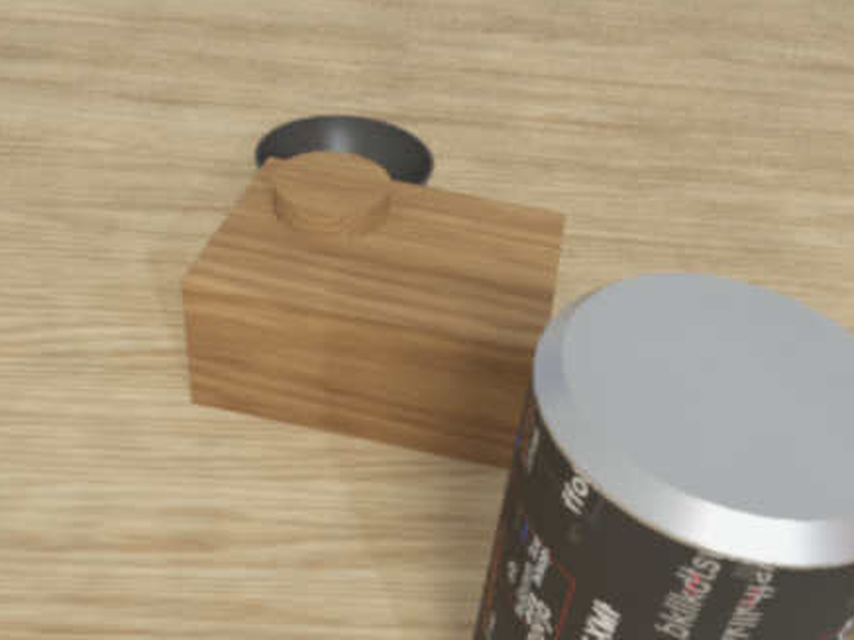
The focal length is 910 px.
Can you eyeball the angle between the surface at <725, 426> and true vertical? 90 degrees
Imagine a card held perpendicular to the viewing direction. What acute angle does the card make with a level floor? 51 degrees
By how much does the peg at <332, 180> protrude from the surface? 1.1 cm
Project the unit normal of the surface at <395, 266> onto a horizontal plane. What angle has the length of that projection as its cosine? 90 degrees
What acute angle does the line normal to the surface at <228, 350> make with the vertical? 90 degrees
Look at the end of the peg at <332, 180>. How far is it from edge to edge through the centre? 3.9 cm
